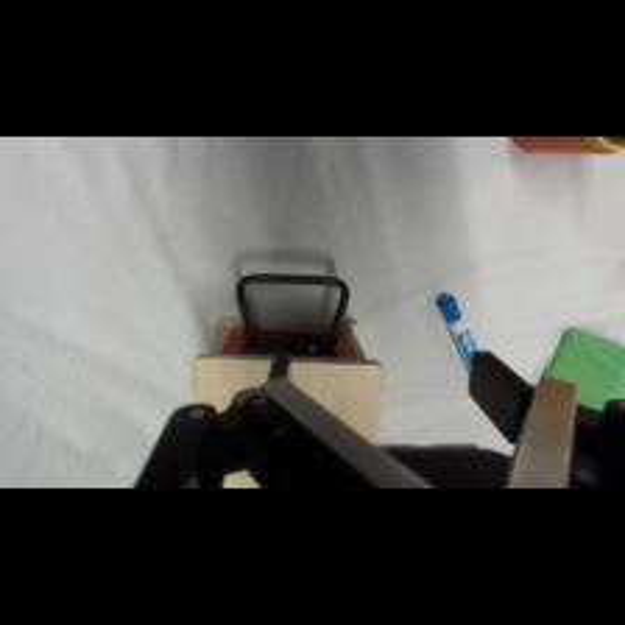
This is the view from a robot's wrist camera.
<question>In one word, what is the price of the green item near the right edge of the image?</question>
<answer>Unknown</answer>
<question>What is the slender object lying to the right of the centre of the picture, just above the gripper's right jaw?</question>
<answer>It is a marker pen.</answer>
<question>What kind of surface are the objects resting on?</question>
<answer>A white, wrinkled cloth</answer>
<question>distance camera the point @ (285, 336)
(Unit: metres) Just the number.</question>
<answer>0.330</answer>
